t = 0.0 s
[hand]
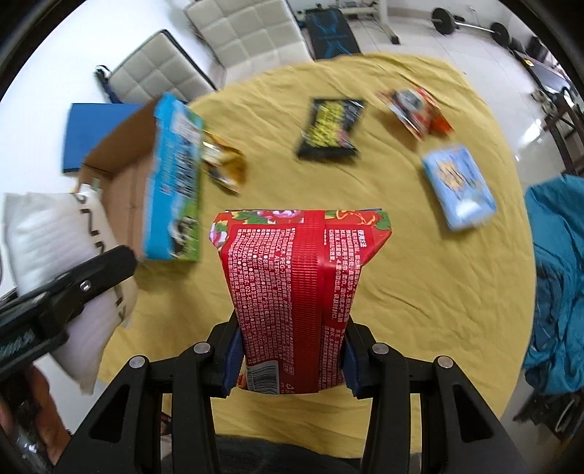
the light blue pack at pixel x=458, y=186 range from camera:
20.5 centimeters.
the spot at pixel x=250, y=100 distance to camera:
32.7 centimeters.
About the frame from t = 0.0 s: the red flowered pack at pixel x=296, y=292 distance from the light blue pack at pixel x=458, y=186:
25.1 centimeters.
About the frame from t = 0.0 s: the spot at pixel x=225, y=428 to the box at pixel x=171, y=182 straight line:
41.4 centimeters.
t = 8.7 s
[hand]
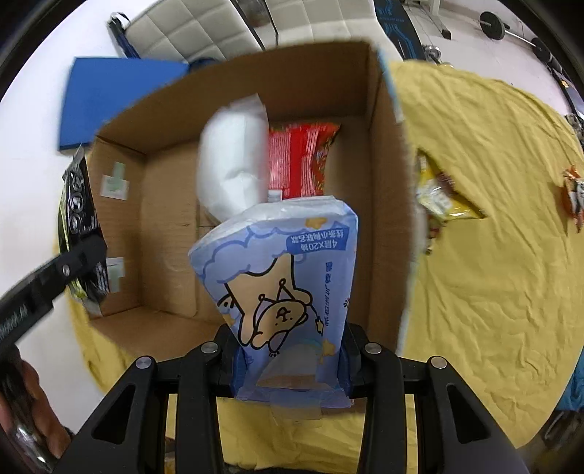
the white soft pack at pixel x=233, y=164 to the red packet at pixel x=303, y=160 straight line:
6.3 centimeters.
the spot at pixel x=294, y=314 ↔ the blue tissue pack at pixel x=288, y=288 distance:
1.2 centimeters.
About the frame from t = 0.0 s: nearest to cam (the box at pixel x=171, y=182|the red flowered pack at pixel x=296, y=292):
The red flowered pack.
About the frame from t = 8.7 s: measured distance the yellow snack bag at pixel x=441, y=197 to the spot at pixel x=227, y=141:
17.8 centimeters.
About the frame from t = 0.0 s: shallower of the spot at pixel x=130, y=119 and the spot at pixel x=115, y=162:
The spot at pixel x=130, y=119.
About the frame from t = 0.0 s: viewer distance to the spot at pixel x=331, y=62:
29.7 centimeters.
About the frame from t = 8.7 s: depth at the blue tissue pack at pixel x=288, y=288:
8.1 centimeters.
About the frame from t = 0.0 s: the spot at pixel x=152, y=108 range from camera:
27.0 centimeters.
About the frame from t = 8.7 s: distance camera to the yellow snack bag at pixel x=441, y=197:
15.1 centimeters.
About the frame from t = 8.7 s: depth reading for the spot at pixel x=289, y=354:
9.1 centimeters.
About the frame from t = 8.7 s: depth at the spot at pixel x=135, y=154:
26.8 centimeters.
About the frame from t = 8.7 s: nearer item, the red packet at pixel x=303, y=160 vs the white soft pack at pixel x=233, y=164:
The white soft pack.
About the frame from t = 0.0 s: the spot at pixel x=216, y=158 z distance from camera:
28.5 centimeters.
